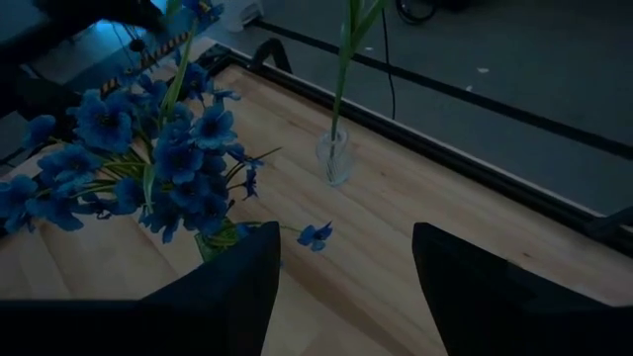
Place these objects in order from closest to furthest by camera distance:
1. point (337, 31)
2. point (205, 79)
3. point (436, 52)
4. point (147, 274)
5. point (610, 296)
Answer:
1. point (205, 79)
2. point (610, 296)
3. point (147, 274)
4. point (436, 52)
5. point (337, 31)

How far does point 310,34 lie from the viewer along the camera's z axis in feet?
7.821

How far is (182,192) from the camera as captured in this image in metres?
0.235

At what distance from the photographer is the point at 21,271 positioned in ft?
1.795

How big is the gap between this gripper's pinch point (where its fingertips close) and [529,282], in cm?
5.4

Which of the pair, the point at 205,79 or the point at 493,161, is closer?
the point at 205,79

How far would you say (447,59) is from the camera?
6.318ft

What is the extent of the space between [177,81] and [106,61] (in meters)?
3.010

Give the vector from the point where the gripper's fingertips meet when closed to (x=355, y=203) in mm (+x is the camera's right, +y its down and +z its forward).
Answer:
(45, 18, 385)

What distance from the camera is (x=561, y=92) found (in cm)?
161.3

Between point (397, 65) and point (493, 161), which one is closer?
point (493, 161)

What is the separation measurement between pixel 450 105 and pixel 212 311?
6.084ft

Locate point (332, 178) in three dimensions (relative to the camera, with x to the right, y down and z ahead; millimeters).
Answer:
(22, -2, 512)

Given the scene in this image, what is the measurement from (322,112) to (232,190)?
0.740 ft

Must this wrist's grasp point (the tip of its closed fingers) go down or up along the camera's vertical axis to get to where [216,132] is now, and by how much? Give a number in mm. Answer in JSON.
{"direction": "up", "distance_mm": 54}

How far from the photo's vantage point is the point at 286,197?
0.526 meters

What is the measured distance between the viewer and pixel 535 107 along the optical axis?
1.592 metres

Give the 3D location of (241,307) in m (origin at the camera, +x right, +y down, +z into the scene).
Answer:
(-0.016, 0.027, 0.068)

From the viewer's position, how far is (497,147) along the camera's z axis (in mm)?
1501

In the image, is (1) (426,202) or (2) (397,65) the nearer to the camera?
(1) (426,202)

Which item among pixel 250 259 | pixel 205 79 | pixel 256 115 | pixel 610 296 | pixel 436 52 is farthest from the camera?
pixel 436 52

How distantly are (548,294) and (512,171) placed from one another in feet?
5.193

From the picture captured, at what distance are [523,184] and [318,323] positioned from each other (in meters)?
0.333

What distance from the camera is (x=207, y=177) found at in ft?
0.826

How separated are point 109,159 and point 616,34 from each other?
8.167 ft

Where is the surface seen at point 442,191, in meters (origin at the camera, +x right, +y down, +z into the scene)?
(0.182, 0.017, 0.476)

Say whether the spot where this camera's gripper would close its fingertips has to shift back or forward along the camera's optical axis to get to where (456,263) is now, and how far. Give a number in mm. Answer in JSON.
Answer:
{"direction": "back", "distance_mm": 30}
